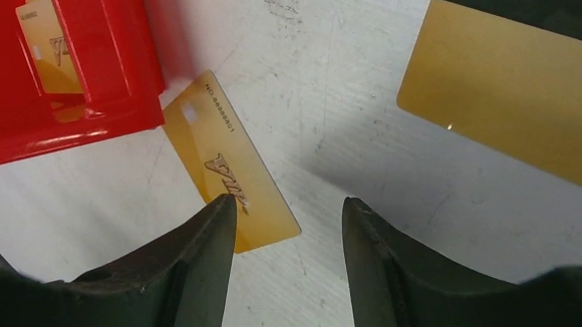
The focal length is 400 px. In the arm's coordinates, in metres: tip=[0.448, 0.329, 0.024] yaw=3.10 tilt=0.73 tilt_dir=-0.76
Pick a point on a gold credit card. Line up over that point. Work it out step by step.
Gold credit card: pixel (205, 131)
Where the gripper would land: (315, 182)
Gap right in the picture ≈ -0.062 m
Gap up in the picture ≈ 0.009 m
Picture right, in the arm's axes = (cos(yaw), sin(yaw)) = (cos(3.10), sin(3.10)) = (-0.999, 0.042)
Picture up, in the arm's axes = (-sin(yaw), cos(yaw)) = (-0.042, -0.999)
Move = gap right × picture right + gap up × picture up = -0.062 × (-0.999, 0.042) + 0.009 × (-0.042, -0.999) = (0.062, -0.012) m
New position = tip + move = (0.448, 0.329) + (0.062, -0.012) = (0.510, 0.317) m
Length of the move = √(0.062² + (-0.012)²) = 0.063 m
Lined up already (within 0.02 m)? 0.063 ≥ 0.02, so no
